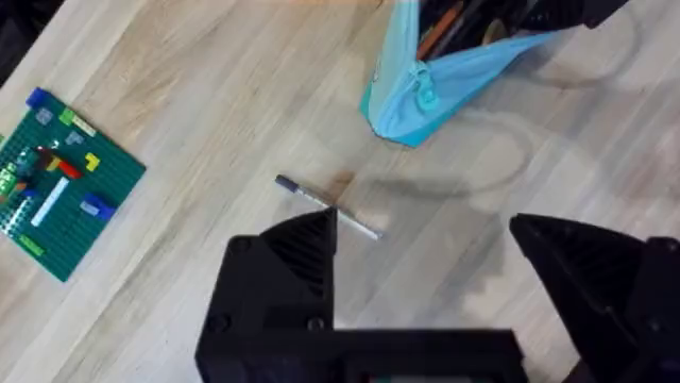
<question>How far does the green toy-brick baseplate at [64, 197] lie from the point of view of this shot? Reply in plain English.</question>
<answer>The green toy-brick baseplate at [64, 197] sits 44.0 centimeters from the camera.</answer>
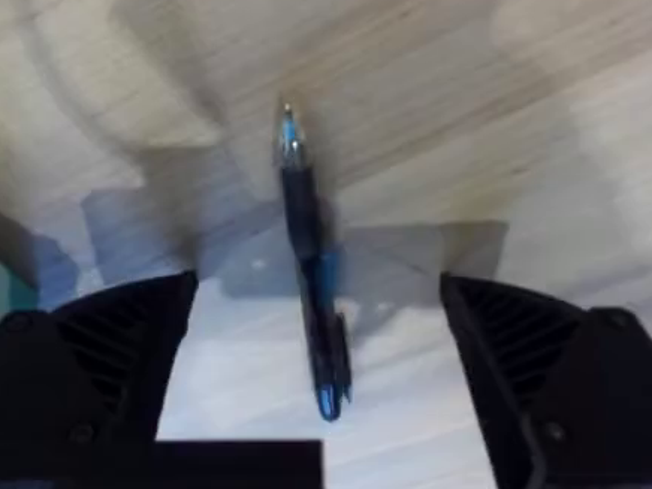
<question>How far does pixel [231, 172] lie from the point of view of this shot? Reply in plain English.</question>
<answer>Pixel [231, 172] sits 18.4 centimeters from the camera.</answer>
